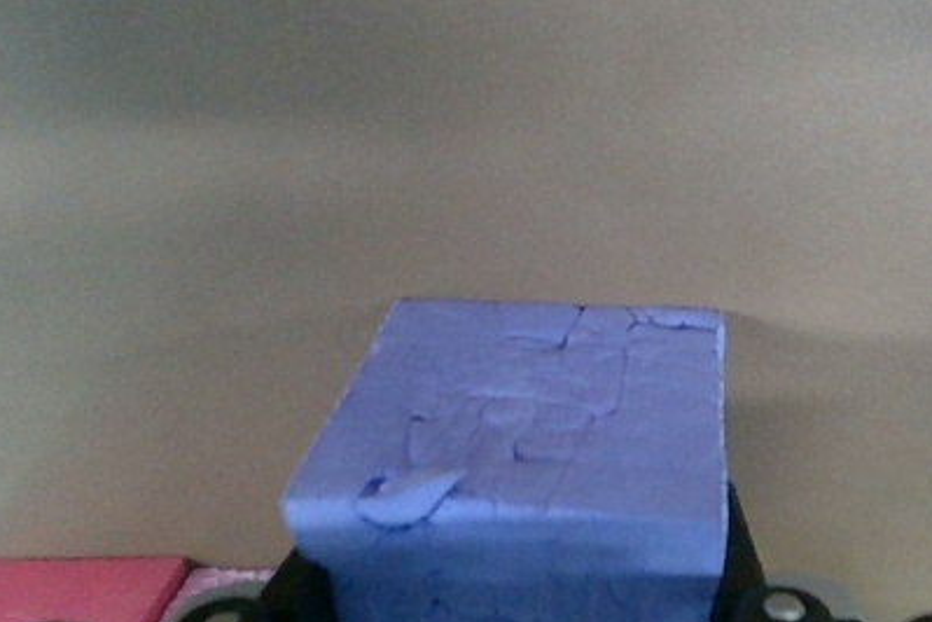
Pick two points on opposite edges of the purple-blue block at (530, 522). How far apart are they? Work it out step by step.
Real size: about 5.9 cm
Opposite edges: (288, 522), (725, 522)
Size in pixels = 725 - 288 = 437 px
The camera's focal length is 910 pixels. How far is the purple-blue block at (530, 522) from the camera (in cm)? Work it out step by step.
Distance from the camera = focal length * real size / size in pixels = 910 * 5.9 / 437 = 12.3 cm
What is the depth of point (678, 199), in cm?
15.9
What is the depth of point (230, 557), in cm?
20.3
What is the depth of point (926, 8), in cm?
14.2
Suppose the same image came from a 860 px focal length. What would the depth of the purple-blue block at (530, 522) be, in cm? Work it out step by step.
Distance from the camera = focal length * real size / size in pixels = 860 * 5.9 / 437 = 11.6 cm
